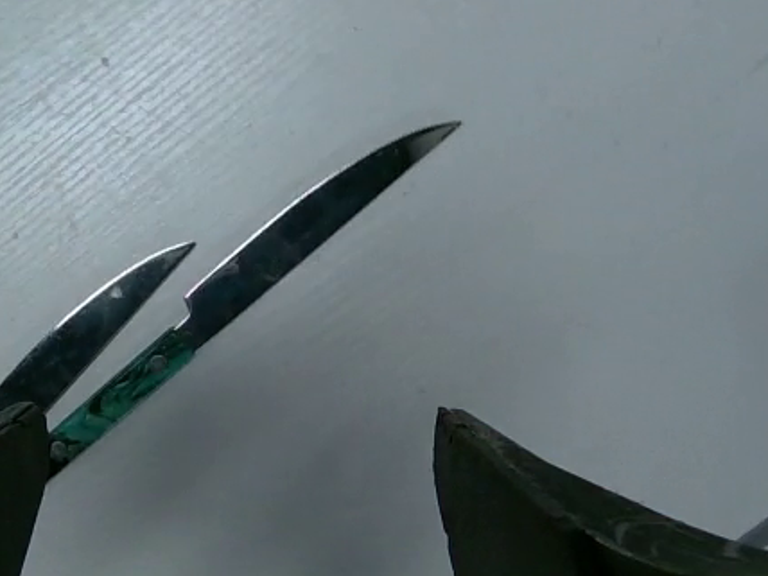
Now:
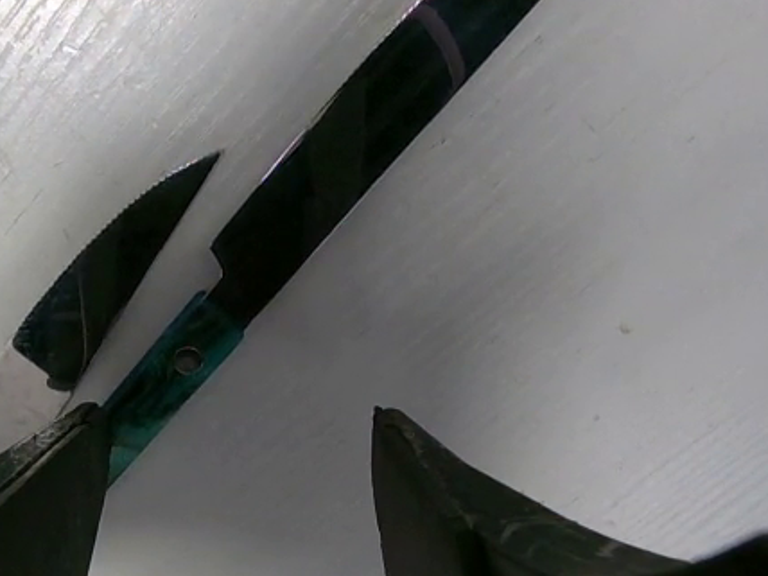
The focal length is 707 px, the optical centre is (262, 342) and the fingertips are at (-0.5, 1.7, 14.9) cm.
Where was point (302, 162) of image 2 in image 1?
[256, 249]
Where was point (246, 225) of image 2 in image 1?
[211, 284]
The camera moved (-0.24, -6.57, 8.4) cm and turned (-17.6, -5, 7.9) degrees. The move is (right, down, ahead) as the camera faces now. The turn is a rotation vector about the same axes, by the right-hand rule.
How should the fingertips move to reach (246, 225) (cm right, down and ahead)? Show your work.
Match in image 1: (211, 284)
Lens distortion: small
Without the rotation = (211, 284) rotated by (17.6, 5, -7.9) degrees = (248, 57)
Disparity in y = 57 - 225 = -168 px
Pixels from centre = 57 - 342 = -285 px
Depth = (focal length × move down - pixels from centre × move ahead) / disparity = (707 × (-6.57) - (-285) × 8.4) / (-168) = (-4644.99 - (-2394)) / (-168) = -2250.99 / (-168) = 13.4 cm
Right of the camera = (x - centre x) × depth / focal length = (246 - 262) × 13.4 / 707 = -0.3 cm
Down from the camera = (y - centre y) × depth / focal length = (225 - 342) × 13.4 / 707 = -2.2 cm
Offset = (right, down, depth) - fingertips = (-0.3, -2.2, 13.4) - (-0.5, 1.7, 14.9) = (0.2, -3.9, -1.5) cm
Is that point where the fingertips would close? no
